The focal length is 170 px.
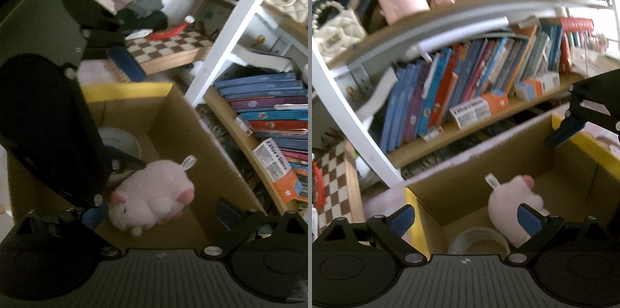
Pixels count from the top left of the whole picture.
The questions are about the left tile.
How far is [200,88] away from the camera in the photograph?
411mm

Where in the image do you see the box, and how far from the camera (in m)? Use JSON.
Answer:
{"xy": [173, 132], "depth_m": 0.256}

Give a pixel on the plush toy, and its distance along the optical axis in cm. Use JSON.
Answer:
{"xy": [152, 196], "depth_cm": 19.1}

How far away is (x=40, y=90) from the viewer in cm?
6.6

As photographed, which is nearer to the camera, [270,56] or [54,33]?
[54,33]

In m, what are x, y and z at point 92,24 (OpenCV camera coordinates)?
(-0.047, -0.099, 0.102)

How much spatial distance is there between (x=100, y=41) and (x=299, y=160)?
0.426m

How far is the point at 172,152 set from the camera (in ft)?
0.870

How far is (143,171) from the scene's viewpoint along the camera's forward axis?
0.213m

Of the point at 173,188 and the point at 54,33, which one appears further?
the point at 173,188

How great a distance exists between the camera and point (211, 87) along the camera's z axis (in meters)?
0.458

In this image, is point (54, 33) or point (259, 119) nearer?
point (54, 33)

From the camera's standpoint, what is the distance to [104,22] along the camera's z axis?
0.373 feet

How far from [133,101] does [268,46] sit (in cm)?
50.9

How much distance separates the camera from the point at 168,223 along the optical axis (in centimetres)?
23.7

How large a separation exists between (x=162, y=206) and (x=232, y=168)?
0.090 meters

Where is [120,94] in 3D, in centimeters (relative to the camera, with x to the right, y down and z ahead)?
(-4.3, -7.5, 21.2)

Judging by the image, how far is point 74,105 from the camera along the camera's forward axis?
3.29 inches

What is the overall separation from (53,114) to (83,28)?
7.5cm

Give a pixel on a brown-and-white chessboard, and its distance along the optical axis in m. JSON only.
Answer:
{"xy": [166, 47], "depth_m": 0.392}
